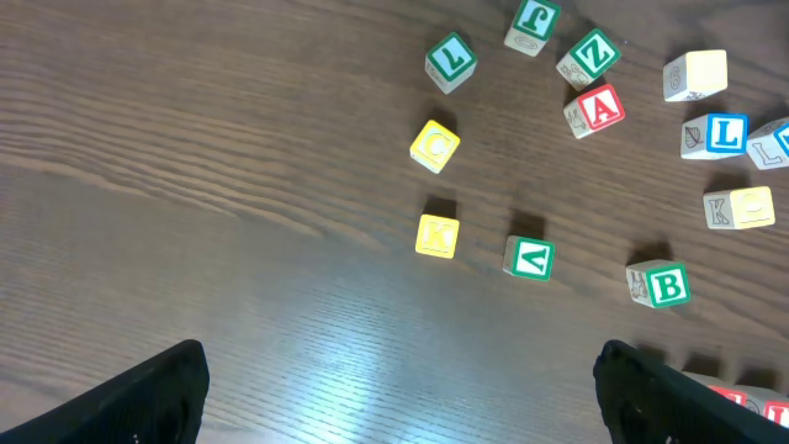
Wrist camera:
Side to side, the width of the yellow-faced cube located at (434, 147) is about 1.1 in.
